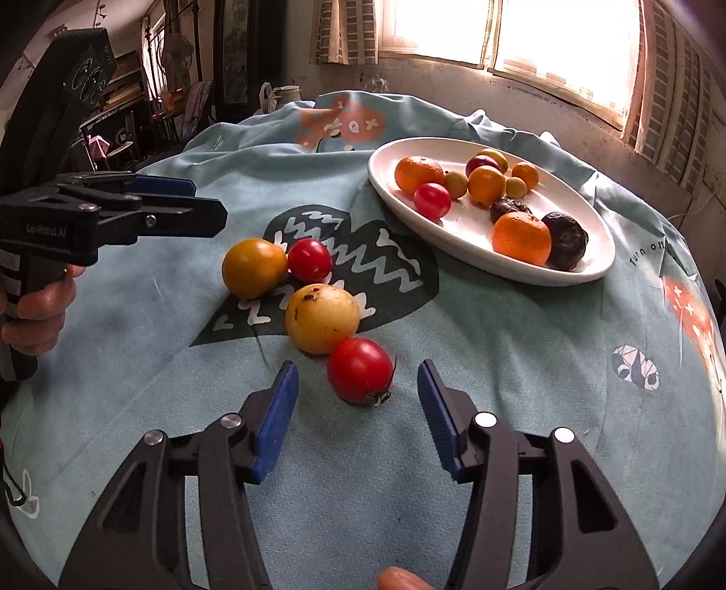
lens-to-point at (354, 188) distance: 261mm
lens-to-point at (521, 277) distance: 155mm
lens-to-point at (203, 292) distance: 173mm
lens-to-point at (568, 184) distance: 277mm
lens-to-point at (383, 57) distance: 869mm
lens-to-point at (189, 126) distance: 1361mm
the point at (167, 226) camera depth: 97mm
real distance the point at (203, 292) to the point at (189, 126): 1948mm
